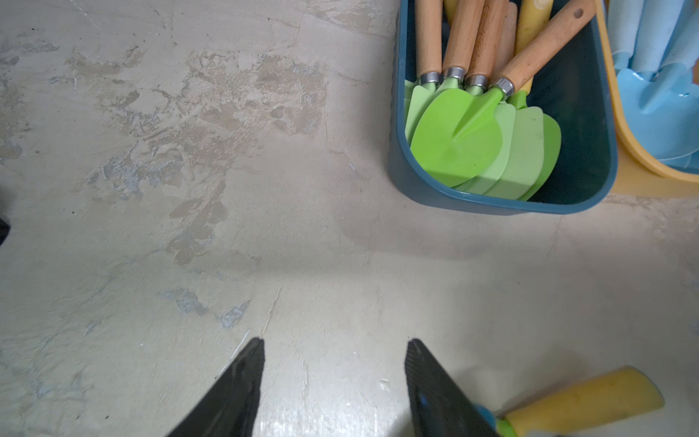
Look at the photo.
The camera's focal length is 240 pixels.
Input: Right or left: which way would the yellow handle at 620,395 need to move to be horizontally centred in the frame?
Output: left
Input: Quick question: if the gripper goes left, does it move toward the dark blue storage box at 571,87? Reply YES or NO.
Output: NO
Input: Picture the gripper moving 40 cm forward the way it points: would its fingertips end up past the dark blue storage box at 571,87? Reply YES or NO.
Output: YES
Input: Would 8 cm of travel straight ahead put the fingertips short of the yellow handle at 620,395? Reply YES or NO.
Output: NO
Input: So the gripper's too close to the yellow handle at 620,395 — which way should it move in the image, up or down?
Output: up
Input: relative to the yellow handle at 620,395, is the dark blue storage box at 571,87 down or up in the photo
Output: up
